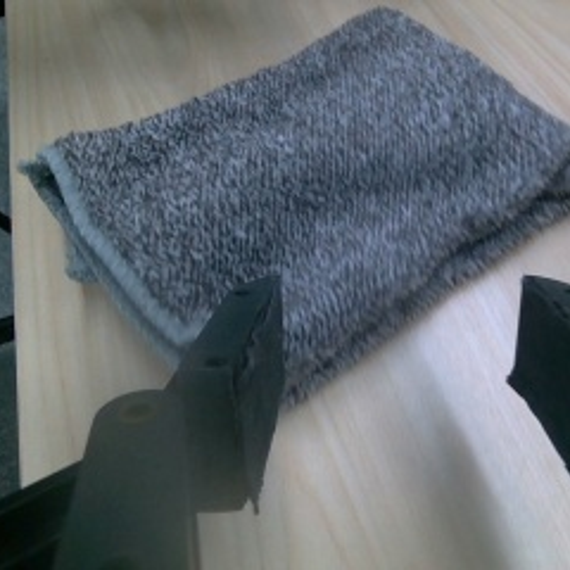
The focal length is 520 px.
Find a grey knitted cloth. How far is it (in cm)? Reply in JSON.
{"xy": [357, 172], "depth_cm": 16.0}
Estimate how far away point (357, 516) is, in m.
0.135
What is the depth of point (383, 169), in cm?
16.1
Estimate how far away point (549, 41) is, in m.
0.218
